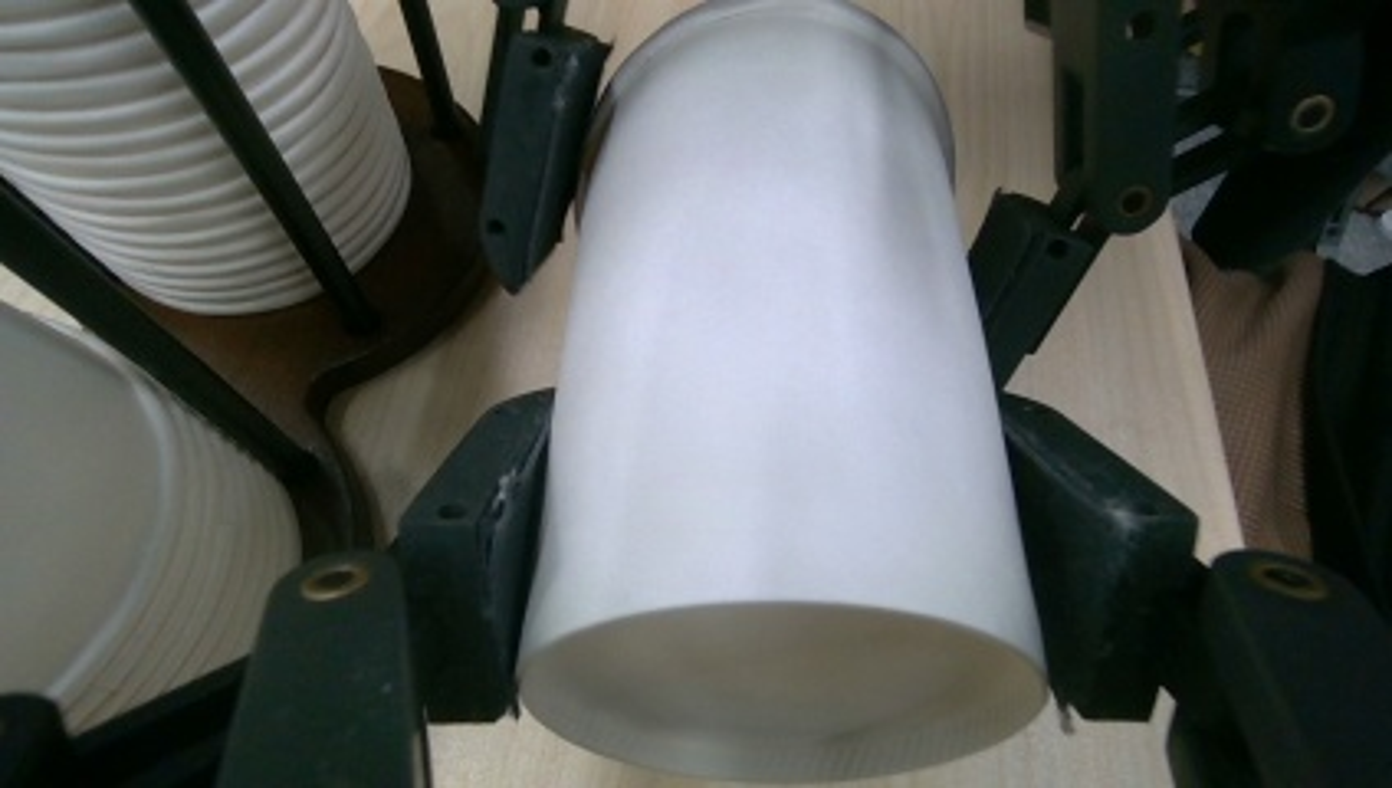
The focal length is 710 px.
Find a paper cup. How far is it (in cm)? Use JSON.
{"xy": [779, 632], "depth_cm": 5.8}
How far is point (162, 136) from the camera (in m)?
0.123
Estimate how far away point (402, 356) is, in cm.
17.4
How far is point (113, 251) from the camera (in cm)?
14.6
